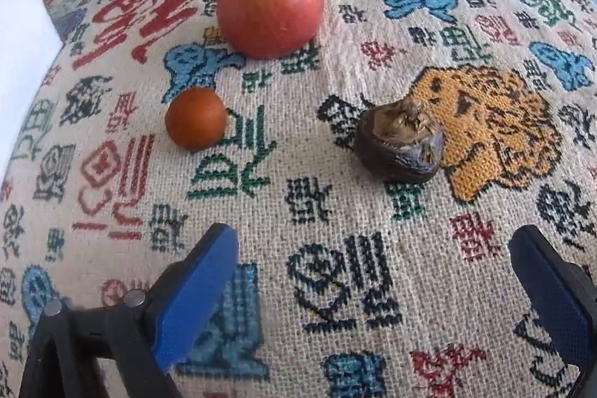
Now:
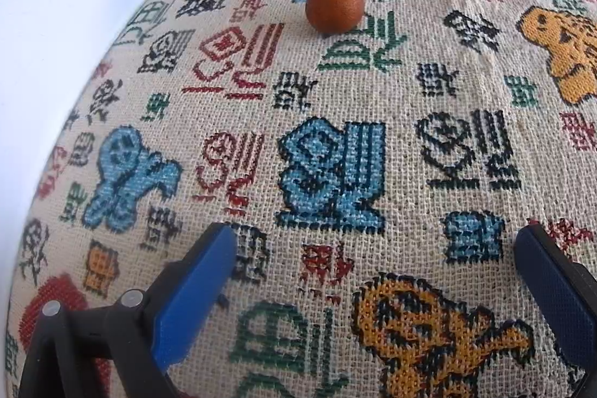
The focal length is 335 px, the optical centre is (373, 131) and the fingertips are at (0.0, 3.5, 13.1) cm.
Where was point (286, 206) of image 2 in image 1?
[180, 357]
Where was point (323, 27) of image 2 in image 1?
[185, 147]
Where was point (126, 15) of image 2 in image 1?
[19, 118]
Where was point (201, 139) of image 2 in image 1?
[97, 286]
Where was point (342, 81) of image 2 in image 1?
[210, 214]
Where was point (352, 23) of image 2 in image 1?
[214, 136]
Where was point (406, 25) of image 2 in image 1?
[276, 125]
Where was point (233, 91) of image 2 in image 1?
[114, 229]
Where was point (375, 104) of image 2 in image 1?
[245, 241]
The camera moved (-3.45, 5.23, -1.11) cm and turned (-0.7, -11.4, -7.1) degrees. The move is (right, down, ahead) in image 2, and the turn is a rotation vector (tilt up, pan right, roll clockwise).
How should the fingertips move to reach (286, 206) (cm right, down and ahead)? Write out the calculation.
Same point in image 1: (180, 357)
Lens distortion: too large to triangulate
Estimated depth ≈ 12.2 cm
Right of the camera = (x - centre x) * depth / focal length = (286 - 373) * 12.2 / 335 = -3.2 cm
Down from the camera = (y - centre y) * depth / focal length = (206 - 131) * 12.2 / 335 = 2.7 cm
From the fingertips = (right, down, depth) - fingertips = (-3.2, 2.7, 12.2) - (0.0, 3.5, 13.1) = (-3.2, -0.8, -0.9) cm
Between the fingers? maybe
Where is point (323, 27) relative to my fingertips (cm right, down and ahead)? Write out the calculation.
Same point in image 1: (185, 147)
Lens distortion: significant, but it mostly cancels in the depth
With the camera's turn undone = (185, 147) rotated by (0.7, 11.4, 7.1) degrees = (264, 124)
Disparity in y = 124 - 27 = 97 px
Pixels from centre = 124 - 131 = -7 px
Depth = (focal length * move down - pixels from centre * move ahead) / disparity = (335 * 5.23 - (-7) * (-1.11)) / 97 = (1752.05 - 7.77) / 97 = 1744.28 / 97 = 18.0 cm
Right of the camera ≈ -2.8 cm
Down from the camera ≈ -5.8 cm
From the fingertips = (right, down, depth) - fingertips = (-2.8, -5.8, 18.0) - (0.0, 3.5, 13.1) = (-2.8, -9.3, 4.9) cm
Between the fingers? no
